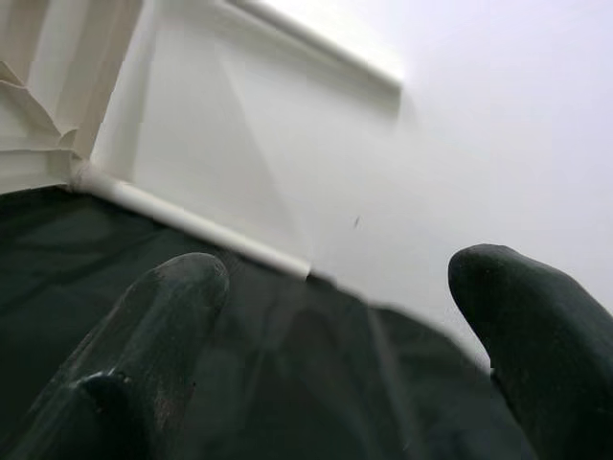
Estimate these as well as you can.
3D distance between the point at [231, 378] and the point at [487, 308] (cm) = 22.0
3D distance between the point at [118, 56] and the point at [578, 387] (cm) = 61.8
3D distance between the point at [336, 367] and the point at [116, 319] (cm) = 30.0
